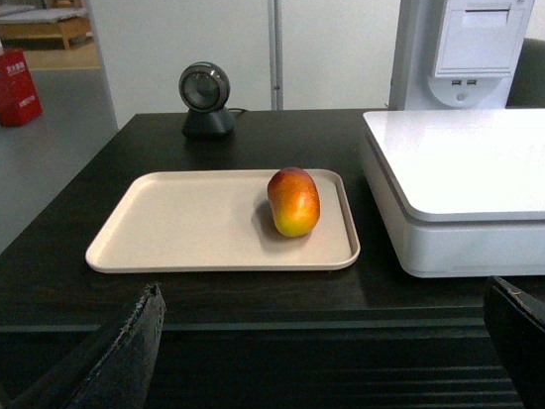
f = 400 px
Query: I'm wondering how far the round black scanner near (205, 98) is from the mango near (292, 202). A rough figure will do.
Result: 37 cm
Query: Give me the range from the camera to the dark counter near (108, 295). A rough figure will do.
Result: 41 cm
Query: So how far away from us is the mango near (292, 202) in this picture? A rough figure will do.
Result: 45 cm
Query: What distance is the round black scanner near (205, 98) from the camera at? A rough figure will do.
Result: 73 cm
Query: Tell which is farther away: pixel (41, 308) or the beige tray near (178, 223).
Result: the beige tray near (178, 223)
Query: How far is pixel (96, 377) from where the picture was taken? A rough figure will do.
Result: 7 cm
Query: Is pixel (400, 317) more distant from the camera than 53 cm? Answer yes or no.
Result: no
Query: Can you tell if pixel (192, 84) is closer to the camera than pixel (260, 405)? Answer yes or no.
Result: no
